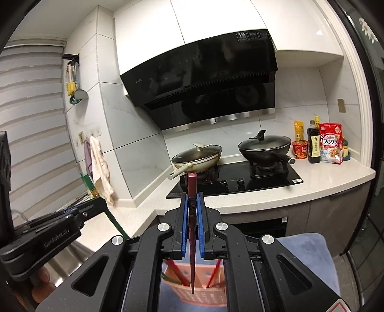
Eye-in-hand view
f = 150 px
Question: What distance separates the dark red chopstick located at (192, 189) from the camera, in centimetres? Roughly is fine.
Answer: approx. 12 centimetres

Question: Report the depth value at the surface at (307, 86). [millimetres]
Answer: approx. 788 millimetres

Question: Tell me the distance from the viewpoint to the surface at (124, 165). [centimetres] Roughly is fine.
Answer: approx. 78 centimetres

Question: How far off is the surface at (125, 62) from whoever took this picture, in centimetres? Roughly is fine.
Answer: approx. 72 centimetres

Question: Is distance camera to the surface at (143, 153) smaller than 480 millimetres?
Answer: no

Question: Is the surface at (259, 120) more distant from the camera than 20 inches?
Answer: yes

